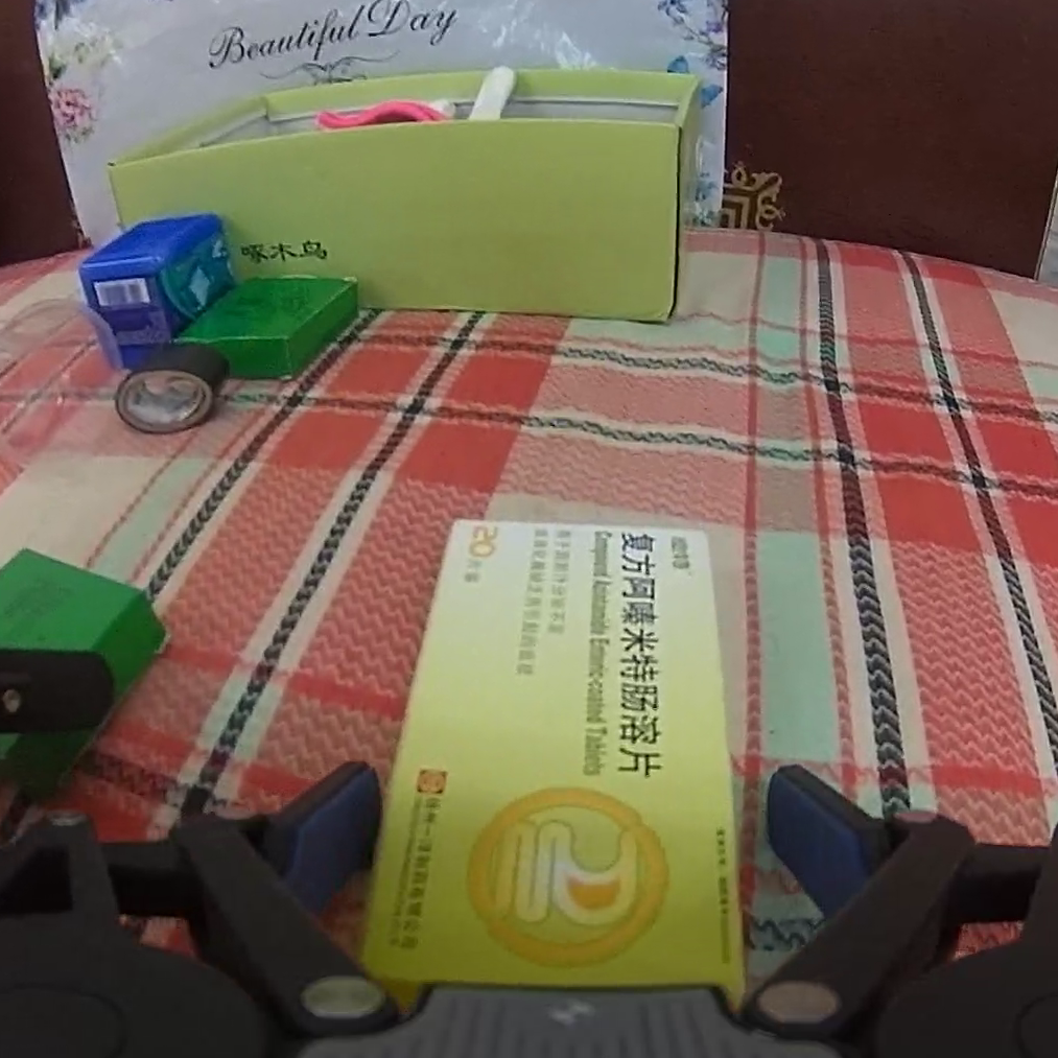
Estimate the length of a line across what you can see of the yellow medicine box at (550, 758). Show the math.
Real size ≈ 6.6 cm
Edge pixels: (395, 754), (732, 764)
Apparent size = √((732 − 395)² + (764 − 754)²) = 337 px
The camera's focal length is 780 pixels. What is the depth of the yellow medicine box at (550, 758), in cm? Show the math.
Distance from the camera = focal length × real size / apparent size = 780 × 6.6 / 337 = 15.3 cm
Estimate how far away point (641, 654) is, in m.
0.168
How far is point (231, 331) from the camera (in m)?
0.291
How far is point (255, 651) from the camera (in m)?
0.194
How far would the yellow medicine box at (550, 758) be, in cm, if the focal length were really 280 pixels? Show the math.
Distance from the camera = focal length × real size / apparent size = 280 × 6.6 / 337 = 5.5 cm
